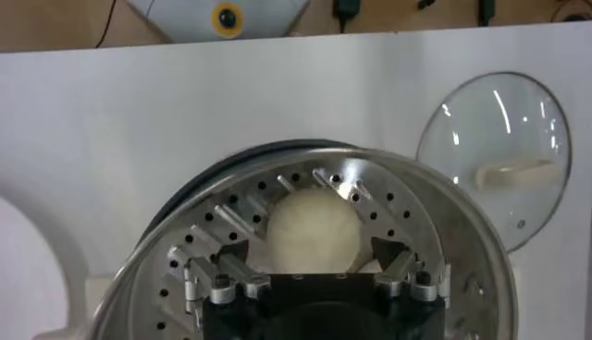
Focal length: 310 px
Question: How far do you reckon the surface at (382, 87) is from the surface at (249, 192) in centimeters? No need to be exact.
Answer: About 27 cm apart.

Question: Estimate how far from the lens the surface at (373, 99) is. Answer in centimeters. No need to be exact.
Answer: Roughly 41 cm from the viewpoint.

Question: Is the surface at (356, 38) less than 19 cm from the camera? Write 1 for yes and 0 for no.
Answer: 0

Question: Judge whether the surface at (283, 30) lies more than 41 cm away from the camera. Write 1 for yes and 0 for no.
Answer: 1

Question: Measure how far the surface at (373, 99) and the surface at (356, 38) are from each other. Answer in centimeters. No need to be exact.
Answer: Approximately 8 cm.

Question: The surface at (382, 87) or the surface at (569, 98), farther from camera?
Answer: The surface at (569, 98) is further away.

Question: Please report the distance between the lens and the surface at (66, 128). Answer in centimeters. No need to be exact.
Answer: The depth is 33 cm.

